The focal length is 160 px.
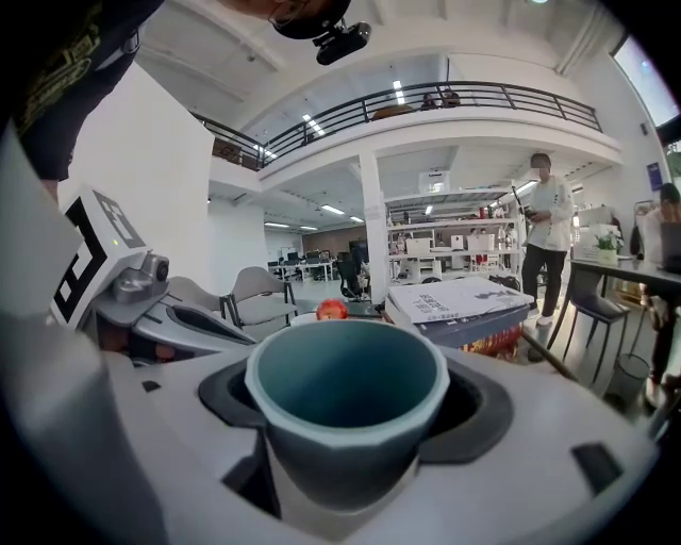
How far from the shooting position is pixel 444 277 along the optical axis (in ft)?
7.251

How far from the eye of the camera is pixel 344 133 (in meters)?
2.084

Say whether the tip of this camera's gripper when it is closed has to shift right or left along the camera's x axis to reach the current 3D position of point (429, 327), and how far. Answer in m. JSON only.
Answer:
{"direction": "right", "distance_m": 0.126}

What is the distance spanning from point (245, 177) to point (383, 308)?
11.745 ft

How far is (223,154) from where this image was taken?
100.17 inches

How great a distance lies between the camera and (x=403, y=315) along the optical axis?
25.3 centimetres

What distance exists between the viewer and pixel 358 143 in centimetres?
210.3

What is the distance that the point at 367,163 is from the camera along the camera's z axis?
2129 mm

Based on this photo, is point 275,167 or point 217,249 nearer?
point 275,167

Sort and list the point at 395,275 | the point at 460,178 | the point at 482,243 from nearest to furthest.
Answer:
the point at 482,243 < the point at 395,275 < the point at 460,178

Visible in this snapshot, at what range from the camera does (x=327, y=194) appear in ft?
14.058

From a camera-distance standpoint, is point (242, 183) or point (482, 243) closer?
point (482, 243)

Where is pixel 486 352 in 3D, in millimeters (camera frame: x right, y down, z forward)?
(257, 154, 217)

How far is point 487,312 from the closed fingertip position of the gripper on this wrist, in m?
0.260

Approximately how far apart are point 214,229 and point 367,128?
3.998 m

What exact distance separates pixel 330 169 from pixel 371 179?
34.59 inches

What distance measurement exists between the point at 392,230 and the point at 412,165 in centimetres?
185.3

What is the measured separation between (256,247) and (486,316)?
5.152 metres

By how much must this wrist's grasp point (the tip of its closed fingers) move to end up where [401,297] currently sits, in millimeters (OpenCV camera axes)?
(119, 5, 204)

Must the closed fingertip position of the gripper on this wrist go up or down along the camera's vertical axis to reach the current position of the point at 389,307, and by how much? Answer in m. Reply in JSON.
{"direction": "down", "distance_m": 0.030}

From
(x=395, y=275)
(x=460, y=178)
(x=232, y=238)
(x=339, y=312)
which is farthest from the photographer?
(x=232, y=238)

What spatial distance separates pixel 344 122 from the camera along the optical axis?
243.1 cm

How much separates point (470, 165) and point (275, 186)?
159.69 inches

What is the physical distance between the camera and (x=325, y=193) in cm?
420.4

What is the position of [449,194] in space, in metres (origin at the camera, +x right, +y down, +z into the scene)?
(1.388, -0.992, 1.828)

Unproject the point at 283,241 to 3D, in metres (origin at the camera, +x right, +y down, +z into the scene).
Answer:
(-2.571, -1.129, 6.369)

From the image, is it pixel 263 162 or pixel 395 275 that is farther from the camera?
pixel 263 162
